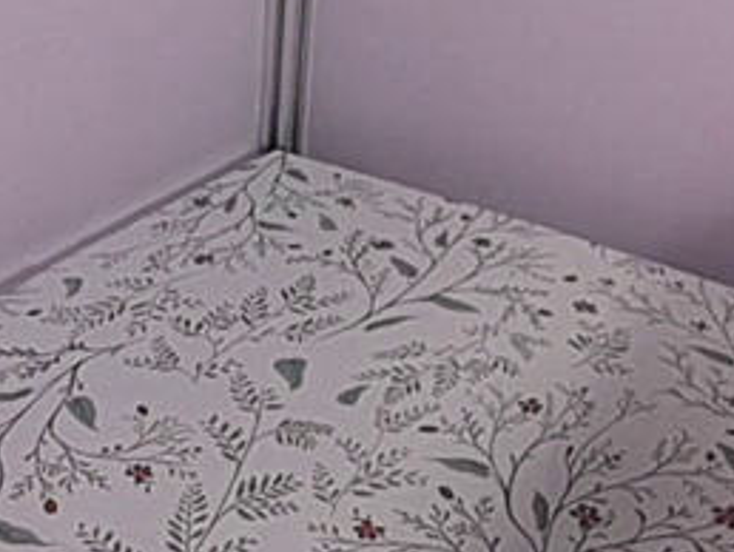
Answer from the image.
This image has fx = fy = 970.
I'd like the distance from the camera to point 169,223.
69.8cm
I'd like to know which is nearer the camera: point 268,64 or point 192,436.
Point 192,436
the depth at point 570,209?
77.4cm
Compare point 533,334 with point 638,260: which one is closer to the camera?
Point 533,334
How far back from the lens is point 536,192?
78.6cm
